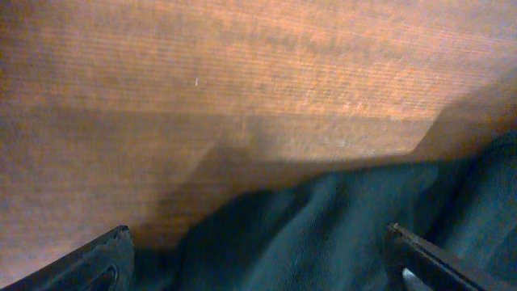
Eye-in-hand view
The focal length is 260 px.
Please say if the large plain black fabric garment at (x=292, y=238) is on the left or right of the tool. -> I'd say right.
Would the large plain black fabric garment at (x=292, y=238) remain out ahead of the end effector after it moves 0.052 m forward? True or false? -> False.
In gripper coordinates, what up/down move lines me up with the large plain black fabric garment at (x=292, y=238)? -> It's 0.026 m down.
